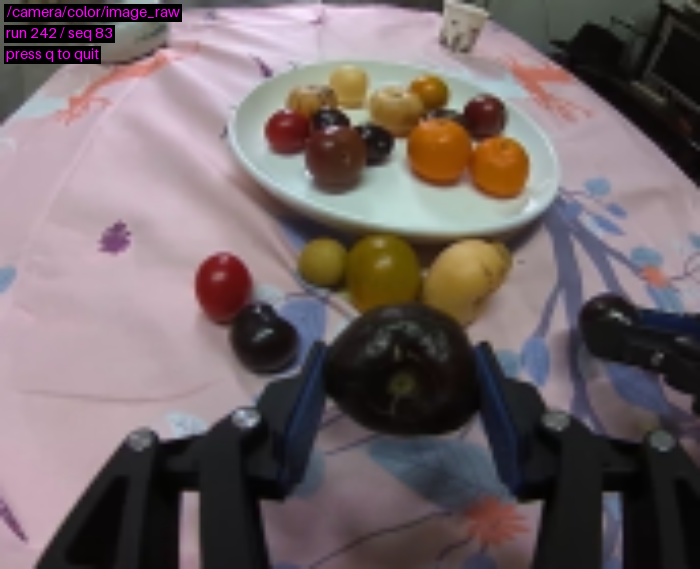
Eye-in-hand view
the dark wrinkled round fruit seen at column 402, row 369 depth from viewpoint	10.1 cm
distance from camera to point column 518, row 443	7.1 cm
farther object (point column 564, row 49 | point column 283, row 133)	point column 564, row 49
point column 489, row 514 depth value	12.7 cm
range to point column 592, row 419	15.3 cm
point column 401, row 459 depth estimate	14.5 cm
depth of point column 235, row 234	21.7 cm
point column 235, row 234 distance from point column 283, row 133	8.4 cm
